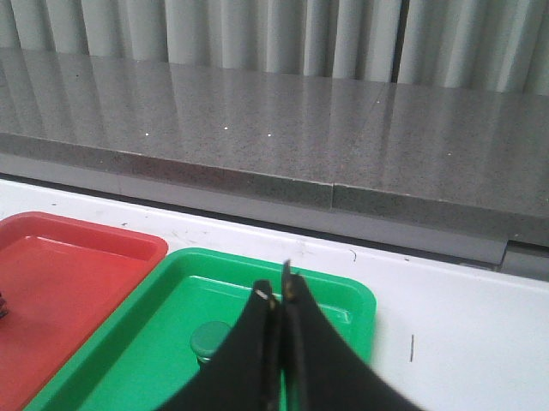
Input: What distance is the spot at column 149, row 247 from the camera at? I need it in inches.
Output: ~22.0 inches
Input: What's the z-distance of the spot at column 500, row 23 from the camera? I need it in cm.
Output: ~103.1 centimeters
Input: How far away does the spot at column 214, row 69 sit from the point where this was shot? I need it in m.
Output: ~1.173 meters
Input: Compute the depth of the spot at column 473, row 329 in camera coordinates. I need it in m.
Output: ~0.472 meters
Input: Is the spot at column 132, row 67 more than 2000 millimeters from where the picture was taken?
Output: no
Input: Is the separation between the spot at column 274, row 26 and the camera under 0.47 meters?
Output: no
